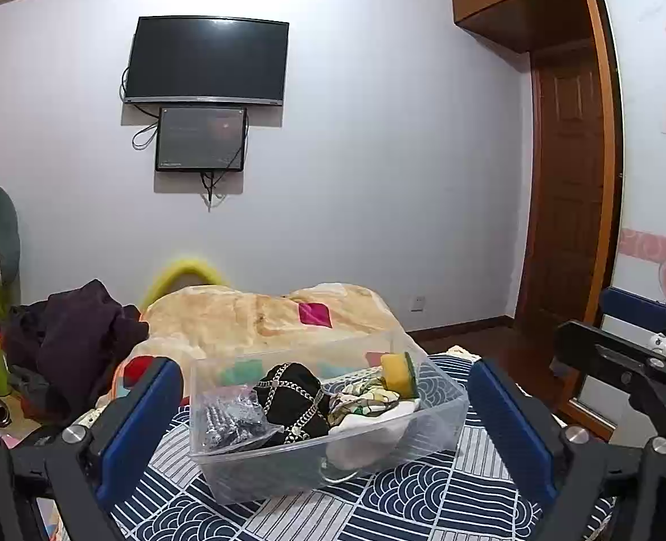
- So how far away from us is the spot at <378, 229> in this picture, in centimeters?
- ~186.5 cm
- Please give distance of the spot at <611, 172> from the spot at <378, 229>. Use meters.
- ~1.214 m
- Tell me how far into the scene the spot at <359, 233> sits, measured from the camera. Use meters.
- ~1.829 m
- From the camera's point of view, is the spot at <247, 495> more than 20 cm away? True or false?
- True
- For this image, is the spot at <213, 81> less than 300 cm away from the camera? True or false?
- True
